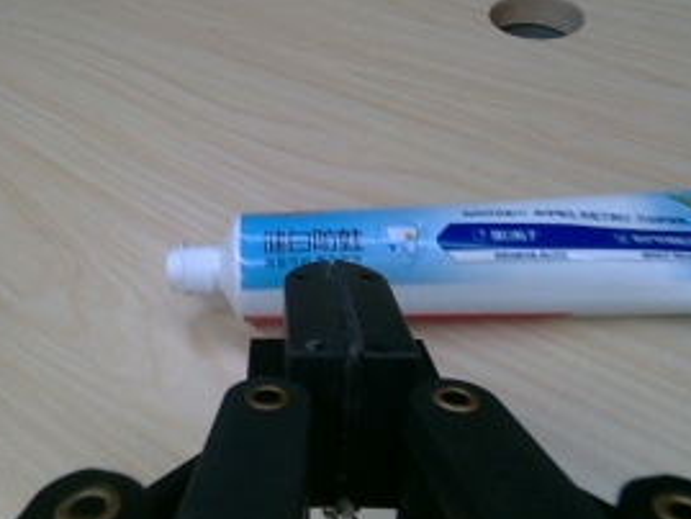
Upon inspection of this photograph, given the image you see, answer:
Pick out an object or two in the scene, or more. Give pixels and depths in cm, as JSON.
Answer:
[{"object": "tube", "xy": [502, 255], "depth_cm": 18.5}]

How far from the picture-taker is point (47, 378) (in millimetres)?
187

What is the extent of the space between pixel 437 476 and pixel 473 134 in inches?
8.61

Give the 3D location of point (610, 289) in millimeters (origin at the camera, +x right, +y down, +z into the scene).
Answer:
(84, 10, 190)

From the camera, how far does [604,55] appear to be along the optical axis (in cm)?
29.5

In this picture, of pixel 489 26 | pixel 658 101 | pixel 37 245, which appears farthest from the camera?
pixel 489 26

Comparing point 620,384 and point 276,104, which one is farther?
point 276,104

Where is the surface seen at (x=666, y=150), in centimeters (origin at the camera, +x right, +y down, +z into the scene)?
(13.3, -4.6, 25.2)

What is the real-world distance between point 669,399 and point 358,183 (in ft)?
0.441

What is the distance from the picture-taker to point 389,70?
29.4 cm

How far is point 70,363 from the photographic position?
19.1 centimetres

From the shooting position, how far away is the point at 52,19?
0.344 metres

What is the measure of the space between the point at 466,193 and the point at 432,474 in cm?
18.6

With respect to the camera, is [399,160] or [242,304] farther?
[399,160]

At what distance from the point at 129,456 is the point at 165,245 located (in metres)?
0.087

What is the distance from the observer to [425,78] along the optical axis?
0.289 meters

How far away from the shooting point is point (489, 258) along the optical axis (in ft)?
0.606

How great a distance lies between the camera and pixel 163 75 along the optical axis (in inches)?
11.75
